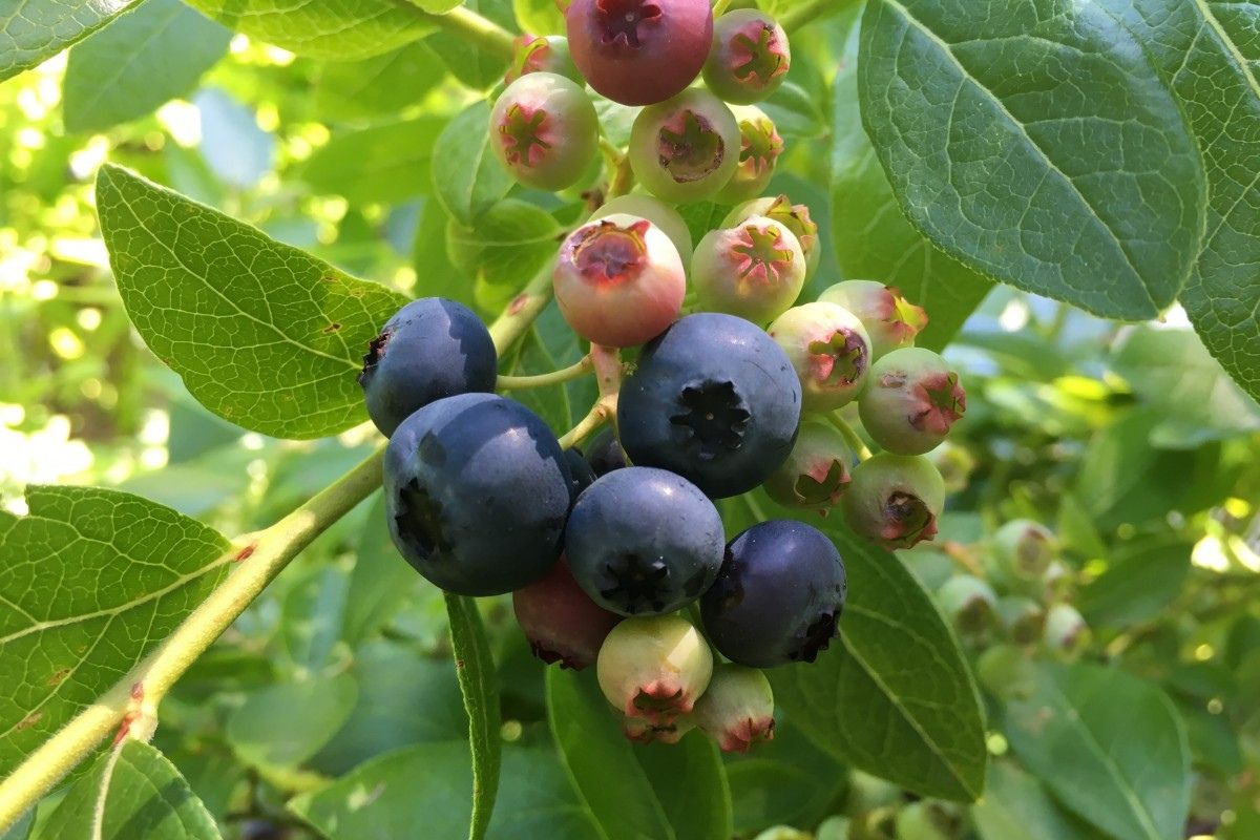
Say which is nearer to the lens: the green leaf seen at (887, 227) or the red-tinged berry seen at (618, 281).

The red-tinged berry.

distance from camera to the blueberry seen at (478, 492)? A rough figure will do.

5 inches.

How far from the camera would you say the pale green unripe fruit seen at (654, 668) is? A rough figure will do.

5 inches.

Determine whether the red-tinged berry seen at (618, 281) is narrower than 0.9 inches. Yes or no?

Yes.

